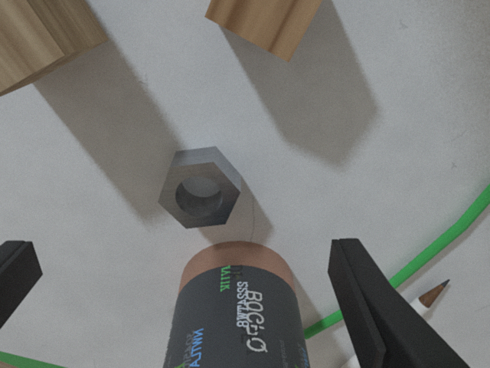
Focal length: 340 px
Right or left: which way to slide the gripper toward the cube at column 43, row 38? Left.
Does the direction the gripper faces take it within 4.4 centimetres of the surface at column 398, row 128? No.
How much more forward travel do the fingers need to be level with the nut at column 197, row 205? 3.1 centimetres.
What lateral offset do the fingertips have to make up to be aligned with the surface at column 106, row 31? Left by 2.4 centimetres.
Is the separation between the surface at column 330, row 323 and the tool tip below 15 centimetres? Yes.
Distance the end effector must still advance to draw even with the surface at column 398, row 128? 3.6 centimetres.
